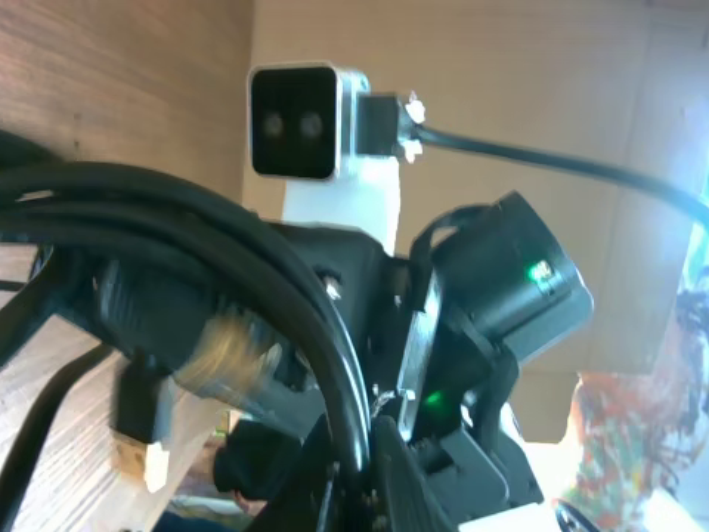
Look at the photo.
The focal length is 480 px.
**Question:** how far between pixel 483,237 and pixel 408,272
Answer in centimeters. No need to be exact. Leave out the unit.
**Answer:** 7

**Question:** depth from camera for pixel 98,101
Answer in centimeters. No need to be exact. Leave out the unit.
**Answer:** 39

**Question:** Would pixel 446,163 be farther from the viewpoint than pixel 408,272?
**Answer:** yes

